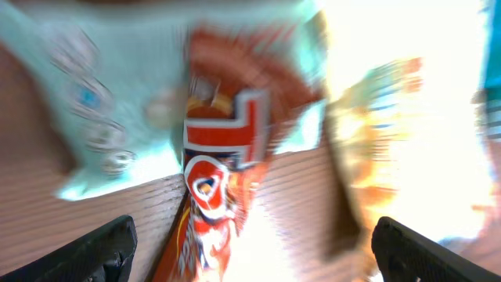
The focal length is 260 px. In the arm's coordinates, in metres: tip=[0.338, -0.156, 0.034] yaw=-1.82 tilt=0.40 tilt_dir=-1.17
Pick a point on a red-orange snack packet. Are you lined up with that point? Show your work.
Red-orange snack packet: pixel (215, 188)
Where the gripper would land: (235, 206)
Error right in the image ≈ -0.009 m
Error up in the image ≈ 0.010 m
Image right, in the arm's axes = (cos(yaw), sin(yaw)) = (cos(-1.82), sin(-1.82)) = (-0.247, -0.969)
Image up, in the arm's axes = (-sin(yaw), cos(yaw)) = (0.969, -0.247)
Move = error right × image right + error up × image up = -0.009 × (-0.247, -0.969) + 0.010 × (0.969, -0.247) = (0.012, 0.006) m
Goal = tip + move = (0.338, -0.156) + (0.012, 0.006) = (0.350, -0.150) m
Distance to move = √(0.012² + 0.006²) = 0.013 m
Lined up (within 0.02 m)? 0.013 < 0.02, so yes
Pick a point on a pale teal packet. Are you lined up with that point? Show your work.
Pale teal packet: pixel (86, 102)
Where the gripper would land: (235, 206)
Error right in the image ≈ -0.060 m
Error up in the image ≈ 0.046 m
Image right, in the arm's axes = (cos(yaw), sin(yaw)) = (cos(-1.82), sin(-1.82)) = (-0.247, -0.969)
Image up, in the arm's axes = (-sin(yaw), cos(yaw)) = (0.969, -0.247)
Move = error right × image right + error up × image up = -0.060 × (-0.247, -0.969) + 0.046 × (0.969, -0.247) = (0.059, 0.047) m
Goal = tip + move = (0.338, -0.156) + (0.059, 0.047) = (0.397, -0.109) m
Distance to move = √(0.059² + 0.047²) = 0.075 m
Lined up (within 0.02 m)? 0.075 ≥ 0.02, so no
